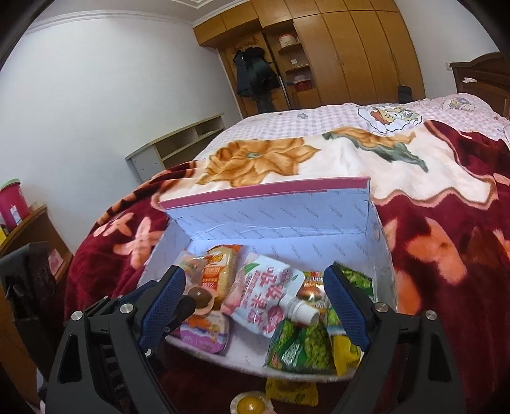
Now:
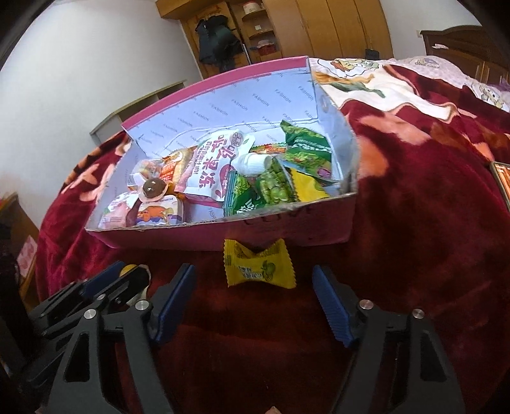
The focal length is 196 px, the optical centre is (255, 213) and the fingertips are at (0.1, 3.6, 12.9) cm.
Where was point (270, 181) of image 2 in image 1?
[314, 339]
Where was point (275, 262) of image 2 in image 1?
[305, 393]
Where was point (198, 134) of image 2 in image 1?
[242, 229]
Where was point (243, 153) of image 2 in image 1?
[292, 294]
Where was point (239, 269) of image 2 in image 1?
[277, 395]
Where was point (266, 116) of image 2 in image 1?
[314, 224]
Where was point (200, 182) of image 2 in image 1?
[248, 318]
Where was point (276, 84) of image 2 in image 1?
[330, 200]
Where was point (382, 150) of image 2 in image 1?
[421, 289]
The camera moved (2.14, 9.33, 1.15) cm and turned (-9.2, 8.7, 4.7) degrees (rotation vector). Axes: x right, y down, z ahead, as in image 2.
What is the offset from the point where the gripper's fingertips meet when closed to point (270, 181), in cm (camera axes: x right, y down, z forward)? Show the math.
In image 1: (314, 339)
Lens distortion: too large to triangulate
Estimated depth ≈ 12.9 cm
Right of the camera = (x - centre x) · depth / focal length = (270 - 255) · 12.9 / 196 = 1.0 cm
Down from the camera = (y - centre y) · depth / focal length = (181 - 213) · 12.9 / 196 = -2.1 cm
Offset = (right, down, depth) - fingertips = (1.0, -2.1, 12.9) - (0.1, 3.6, 12.9) = (0.9, -5.7, 0.0) cm
Would the fingertips close on that exact spot? no
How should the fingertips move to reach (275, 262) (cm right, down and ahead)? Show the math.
In image 1: (305, 393)
Lens distortion: too large to triangulate
Estimated depth ≈ 11.8 cm
Right of the camera = (x - centre x) · depth / focal length = (275 - 255) · 11.8 / 196 = 1.2 cm
Down from the camera = (y - centre y) · depth / focal length = (262 - 213) · 11.8 / 196 = 3.0 cm
Offset = (right, down, depth) - fingertips = (1.2, 3.0, 11.8) - (0.1, 3.6, 12.9) = (1.1, -0.6, -1.1) cm
Would the fingertips close on that exact spot? yes
